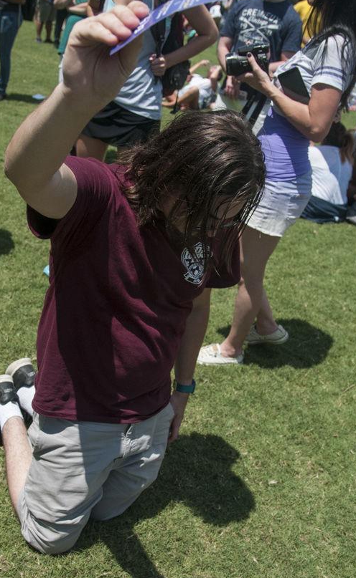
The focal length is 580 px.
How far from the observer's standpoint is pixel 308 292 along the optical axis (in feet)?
16.1

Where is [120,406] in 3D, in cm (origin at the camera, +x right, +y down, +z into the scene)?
(-20, 41, 203)

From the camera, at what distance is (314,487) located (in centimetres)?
287

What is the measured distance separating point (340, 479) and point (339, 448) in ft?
0.78

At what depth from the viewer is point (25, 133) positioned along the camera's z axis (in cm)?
114

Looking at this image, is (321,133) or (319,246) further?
(319,246)

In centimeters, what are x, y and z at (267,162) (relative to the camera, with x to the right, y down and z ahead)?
(47, -67, 313)

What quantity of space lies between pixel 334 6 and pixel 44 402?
7.05 ft

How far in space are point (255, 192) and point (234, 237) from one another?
0.29 metres

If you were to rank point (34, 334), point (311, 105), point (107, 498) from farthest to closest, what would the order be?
point (34, 334)
point (311, 105)
point (107, 498)

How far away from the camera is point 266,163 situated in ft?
10.2

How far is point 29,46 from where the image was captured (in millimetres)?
13598

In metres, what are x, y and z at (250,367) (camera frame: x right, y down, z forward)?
(0.45, 0.50, 3.69)

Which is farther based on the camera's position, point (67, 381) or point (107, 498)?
point (107, 498)

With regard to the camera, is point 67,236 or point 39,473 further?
point 39,473

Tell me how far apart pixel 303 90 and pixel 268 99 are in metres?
0.39

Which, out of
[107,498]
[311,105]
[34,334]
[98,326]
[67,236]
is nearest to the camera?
[67,236]

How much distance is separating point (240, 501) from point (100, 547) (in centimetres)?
72

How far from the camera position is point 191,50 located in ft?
11.9

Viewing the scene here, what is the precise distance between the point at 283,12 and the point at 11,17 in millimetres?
4067

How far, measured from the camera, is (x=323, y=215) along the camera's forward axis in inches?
264

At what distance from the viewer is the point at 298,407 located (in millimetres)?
3410

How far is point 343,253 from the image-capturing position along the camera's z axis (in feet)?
19.3
